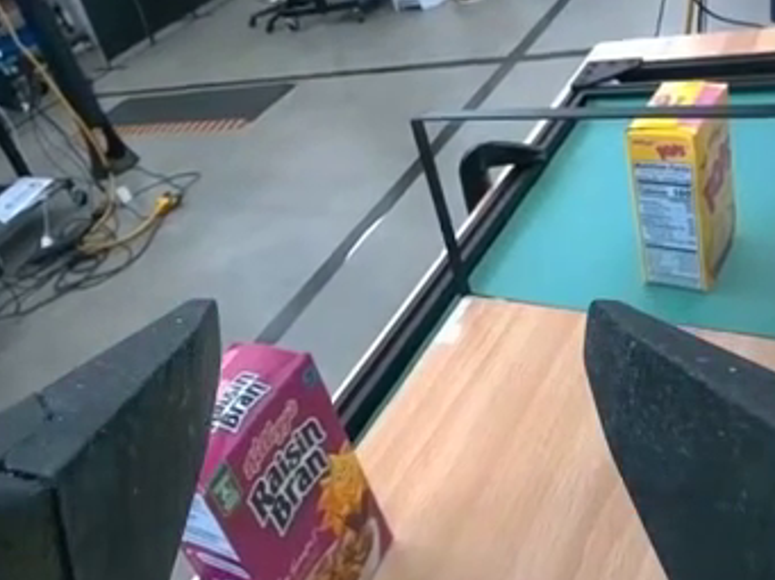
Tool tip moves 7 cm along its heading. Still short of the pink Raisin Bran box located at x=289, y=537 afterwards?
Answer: yes
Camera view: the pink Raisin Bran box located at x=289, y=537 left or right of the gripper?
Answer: left
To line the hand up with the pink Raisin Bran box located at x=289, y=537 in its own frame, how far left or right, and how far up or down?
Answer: 3.0 cm to the left, 16.6 cm down
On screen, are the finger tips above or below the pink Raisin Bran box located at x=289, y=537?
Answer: above
